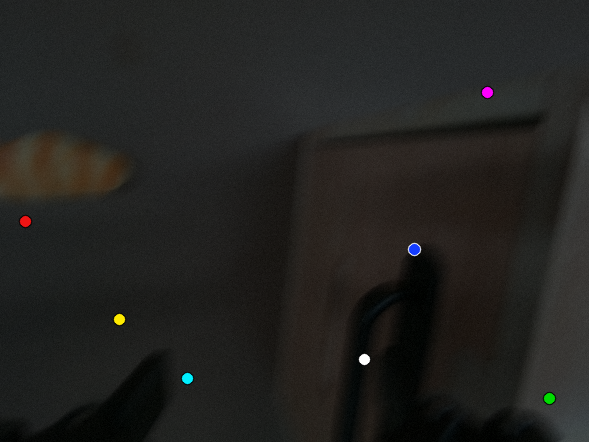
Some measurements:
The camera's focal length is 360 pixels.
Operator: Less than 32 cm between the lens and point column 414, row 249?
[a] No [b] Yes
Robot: b
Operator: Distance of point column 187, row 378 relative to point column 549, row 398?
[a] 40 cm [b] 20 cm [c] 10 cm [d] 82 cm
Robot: a
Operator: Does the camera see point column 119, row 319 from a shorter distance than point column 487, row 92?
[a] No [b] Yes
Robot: a
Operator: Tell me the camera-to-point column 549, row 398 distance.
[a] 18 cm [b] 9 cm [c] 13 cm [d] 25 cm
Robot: c
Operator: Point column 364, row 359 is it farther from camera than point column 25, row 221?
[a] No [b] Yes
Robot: a
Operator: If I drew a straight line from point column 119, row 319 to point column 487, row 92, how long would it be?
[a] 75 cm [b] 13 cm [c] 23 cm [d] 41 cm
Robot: d
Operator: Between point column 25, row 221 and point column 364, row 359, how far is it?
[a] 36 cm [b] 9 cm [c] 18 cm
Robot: a
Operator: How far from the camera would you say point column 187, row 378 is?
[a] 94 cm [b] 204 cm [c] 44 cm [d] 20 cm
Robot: c
